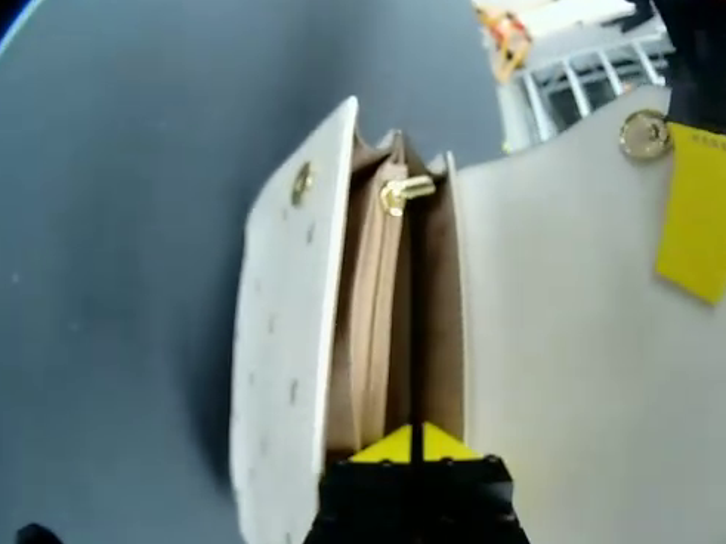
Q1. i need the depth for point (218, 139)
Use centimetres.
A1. 18.8

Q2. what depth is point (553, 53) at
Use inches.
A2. 89.3

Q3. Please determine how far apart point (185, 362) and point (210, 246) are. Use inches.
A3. 2.8

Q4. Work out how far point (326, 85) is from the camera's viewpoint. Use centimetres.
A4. 24.7

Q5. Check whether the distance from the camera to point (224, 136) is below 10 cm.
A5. No.

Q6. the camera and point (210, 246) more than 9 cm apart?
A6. Yes.

